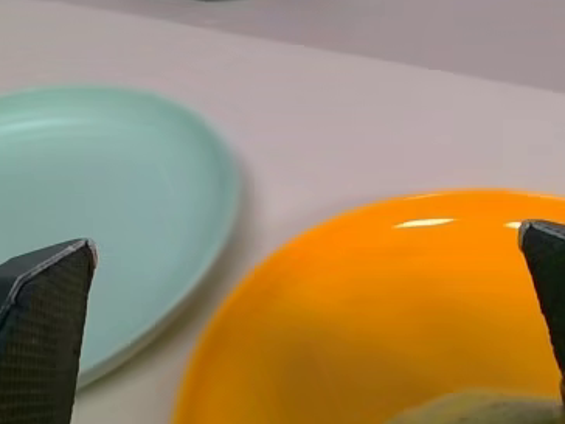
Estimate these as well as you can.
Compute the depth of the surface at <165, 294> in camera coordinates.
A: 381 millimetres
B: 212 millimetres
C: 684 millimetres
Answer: B
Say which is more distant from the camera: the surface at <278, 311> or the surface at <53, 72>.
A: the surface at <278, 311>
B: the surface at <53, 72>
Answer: B
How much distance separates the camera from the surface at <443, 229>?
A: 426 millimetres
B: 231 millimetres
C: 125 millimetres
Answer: B
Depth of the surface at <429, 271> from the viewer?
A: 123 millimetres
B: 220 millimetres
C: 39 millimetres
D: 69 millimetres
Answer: B
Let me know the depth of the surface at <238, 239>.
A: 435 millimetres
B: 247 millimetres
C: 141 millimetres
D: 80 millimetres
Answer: B
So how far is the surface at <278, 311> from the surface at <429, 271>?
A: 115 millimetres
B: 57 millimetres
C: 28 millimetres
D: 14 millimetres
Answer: B
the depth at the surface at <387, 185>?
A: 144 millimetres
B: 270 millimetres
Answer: B
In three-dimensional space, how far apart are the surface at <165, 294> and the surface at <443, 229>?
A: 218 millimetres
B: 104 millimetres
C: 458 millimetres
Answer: B
